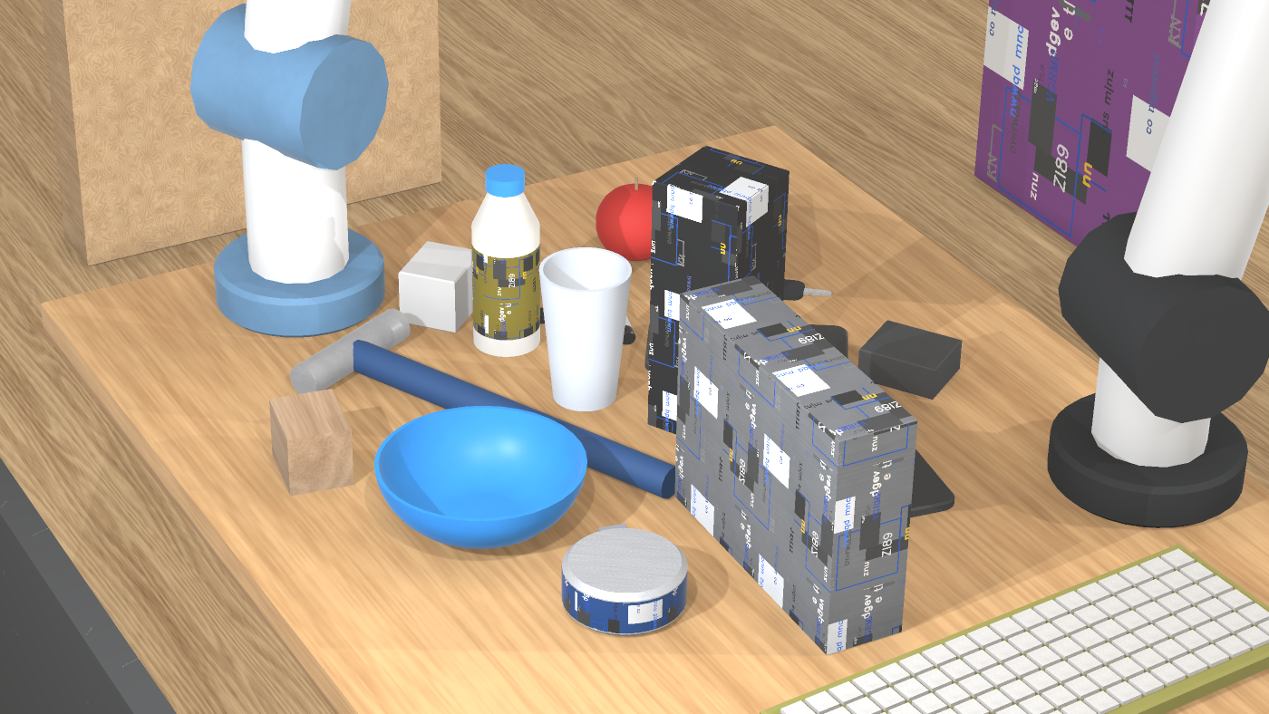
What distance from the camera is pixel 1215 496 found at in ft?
6.669

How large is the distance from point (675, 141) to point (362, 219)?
1.737 ft

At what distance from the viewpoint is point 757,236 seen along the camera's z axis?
80.55 inches

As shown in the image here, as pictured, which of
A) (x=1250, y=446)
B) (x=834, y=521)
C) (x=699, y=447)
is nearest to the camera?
(x=834, y=521)

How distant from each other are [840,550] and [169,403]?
1.896 feet

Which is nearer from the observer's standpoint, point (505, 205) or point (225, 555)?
point (225, 555)

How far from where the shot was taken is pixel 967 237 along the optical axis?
4128mm

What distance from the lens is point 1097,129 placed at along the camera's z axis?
3.991 metres

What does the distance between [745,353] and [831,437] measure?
4.42 inches

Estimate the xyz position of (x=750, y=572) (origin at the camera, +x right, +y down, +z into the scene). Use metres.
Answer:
(0.080, 0.149, 1.977)

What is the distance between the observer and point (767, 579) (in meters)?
1.955

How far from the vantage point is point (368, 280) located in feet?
7.422

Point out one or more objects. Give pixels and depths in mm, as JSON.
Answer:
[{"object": "box", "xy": [910, 359], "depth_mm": 2182}, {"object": "bottle", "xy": [506, 266], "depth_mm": 2188}]

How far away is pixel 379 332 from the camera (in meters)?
2.212

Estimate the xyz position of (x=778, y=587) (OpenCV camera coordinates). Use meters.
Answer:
(0.097, 0.156, 1.943)

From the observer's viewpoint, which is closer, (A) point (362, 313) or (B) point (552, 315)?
(B) point (552, 315)

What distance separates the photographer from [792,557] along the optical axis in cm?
191.2

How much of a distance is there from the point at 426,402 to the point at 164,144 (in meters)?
1.910
